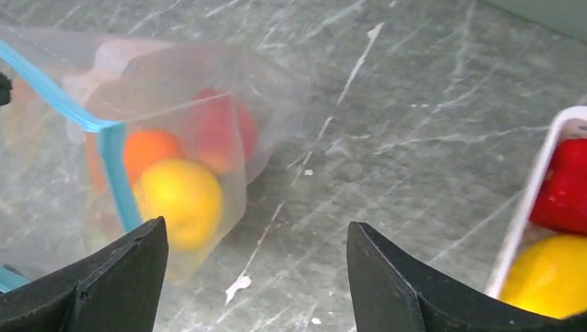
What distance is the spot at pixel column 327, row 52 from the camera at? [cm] 48.9 cm
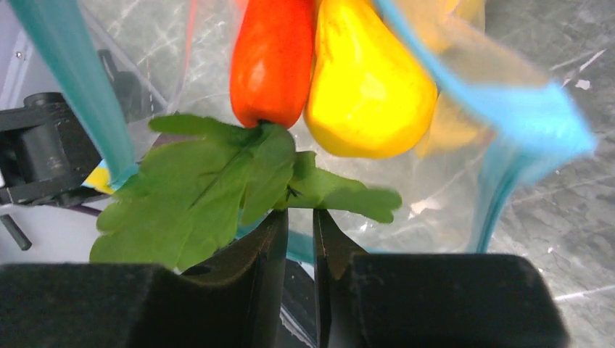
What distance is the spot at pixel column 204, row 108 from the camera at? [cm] 33.6 cm
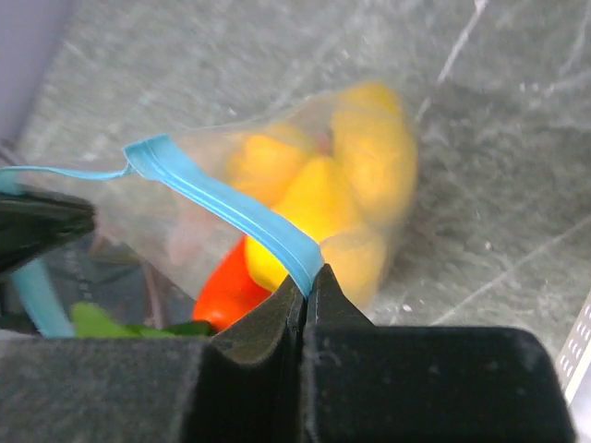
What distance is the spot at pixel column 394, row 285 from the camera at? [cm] 38.2 cm
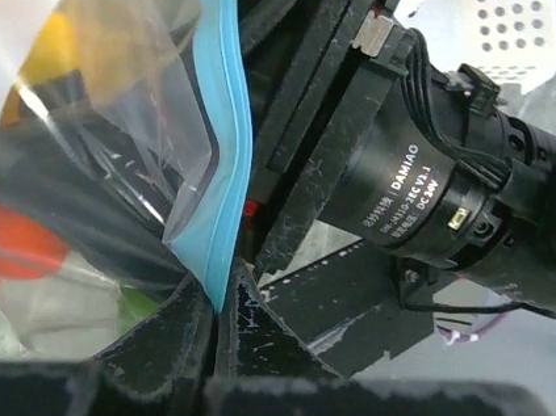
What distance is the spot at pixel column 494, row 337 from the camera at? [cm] 64.7 cm
